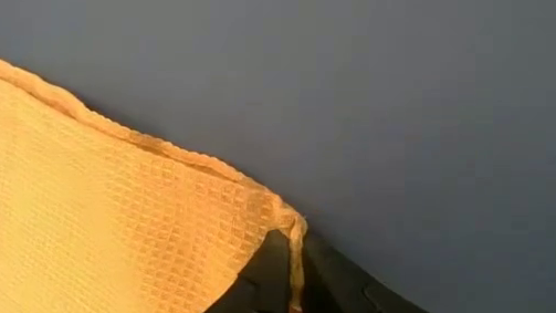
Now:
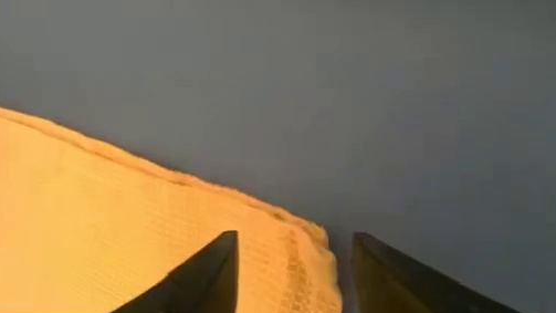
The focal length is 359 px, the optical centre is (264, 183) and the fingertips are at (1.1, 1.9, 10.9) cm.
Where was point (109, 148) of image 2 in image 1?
[70, 101]
